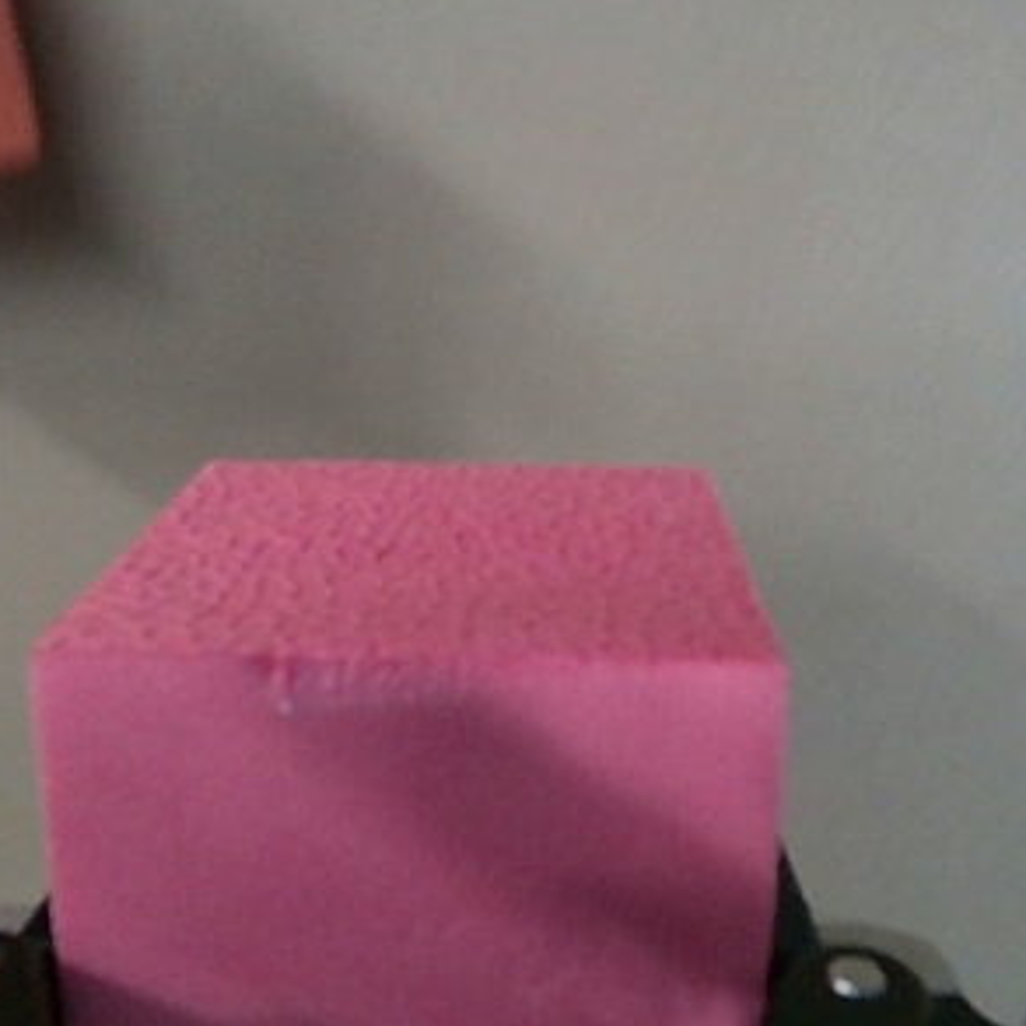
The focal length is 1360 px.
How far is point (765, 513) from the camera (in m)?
0.253
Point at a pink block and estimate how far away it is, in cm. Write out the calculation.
Position in the image: (407, 744)
Edges: (50, 829), (775, 829)
Apparent span = 775 - 50 = 725 px
Real span ~ 5.9 cm
Distance = focal length * real span / apparent span = 1360 * 5.9 / 725 = 11.1 cm
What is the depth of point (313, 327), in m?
0.252
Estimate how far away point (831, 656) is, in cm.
25.8
